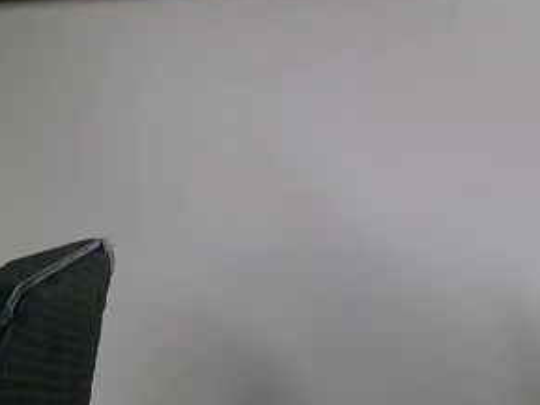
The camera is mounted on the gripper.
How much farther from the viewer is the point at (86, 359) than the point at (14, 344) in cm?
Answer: 2.2 cm
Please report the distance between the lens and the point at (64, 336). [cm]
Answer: 8.5 cm
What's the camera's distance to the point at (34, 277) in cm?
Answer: 7.8 cm
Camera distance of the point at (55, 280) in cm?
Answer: 8.3 cm
